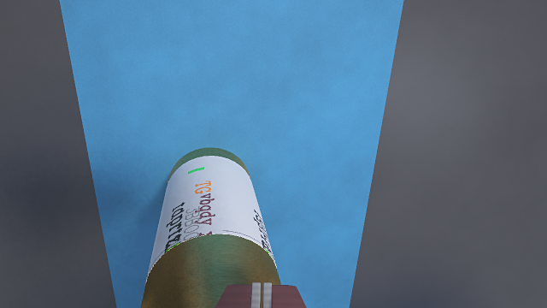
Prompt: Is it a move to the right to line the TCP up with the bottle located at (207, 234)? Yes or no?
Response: No

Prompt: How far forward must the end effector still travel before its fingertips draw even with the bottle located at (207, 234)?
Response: 1.7 in along the approach axis.

